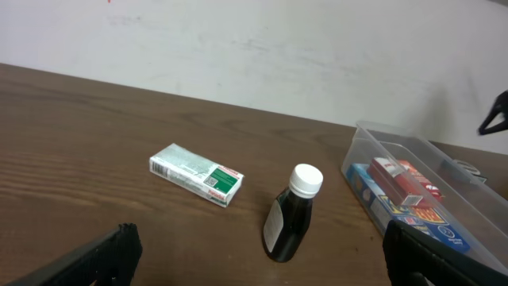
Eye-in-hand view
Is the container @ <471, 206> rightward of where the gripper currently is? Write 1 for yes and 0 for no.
1
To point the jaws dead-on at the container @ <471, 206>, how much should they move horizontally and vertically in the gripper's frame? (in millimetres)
The gripper should go 301 millimetres right and 163 millimetres down.
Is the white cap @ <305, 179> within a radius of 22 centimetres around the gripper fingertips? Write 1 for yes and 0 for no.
1
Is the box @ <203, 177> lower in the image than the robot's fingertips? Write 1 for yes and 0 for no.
0.
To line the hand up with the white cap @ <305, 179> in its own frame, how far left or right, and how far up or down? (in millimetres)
Shift 48 millimetres right and 66 millimetres down.
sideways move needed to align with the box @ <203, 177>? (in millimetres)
I'd say 67 millimetres left.
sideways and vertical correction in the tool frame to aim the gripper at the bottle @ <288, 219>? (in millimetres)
In gripper coordinates, pointing the fingers straight at the bottle @ <288, 219> calls for a shift of 34 millimetres right and 112 millimetres down.
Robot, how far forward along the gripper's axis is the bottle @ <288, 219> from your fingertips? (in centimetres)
I'd say 13.0 centimetres.
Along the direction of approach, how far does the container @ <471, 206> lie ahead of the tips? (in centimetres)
20.9 centimetres from the fingertips.
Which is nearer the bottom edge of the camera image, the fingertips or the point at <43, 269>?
The point at <43, 269> is nearer the bottom of the camera image than the fingertips.
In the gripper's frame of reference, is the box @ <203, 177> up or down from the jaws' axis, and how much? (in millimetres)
The gripper's vertical error to the box @ <203, 177>, expressed in its own frame, is 115 millimetres down.
